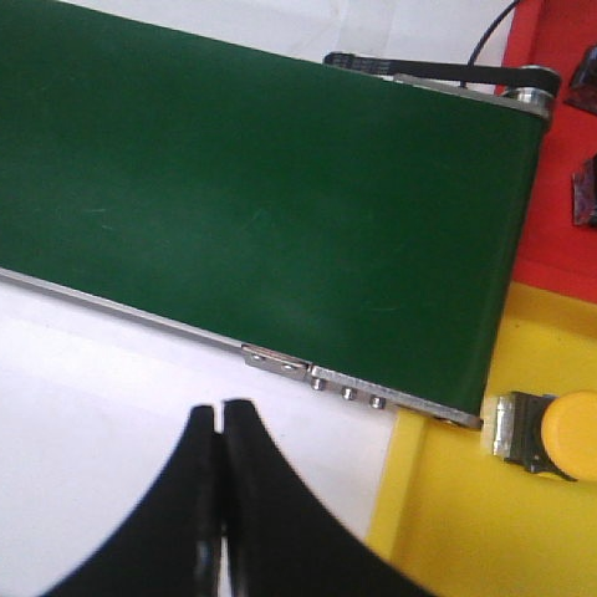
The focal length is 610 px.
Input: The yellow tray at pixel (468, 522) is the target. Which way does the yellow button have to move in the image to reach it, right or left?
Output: Left
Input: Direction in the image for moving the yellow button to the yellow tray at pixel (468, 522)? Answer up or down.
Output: Down
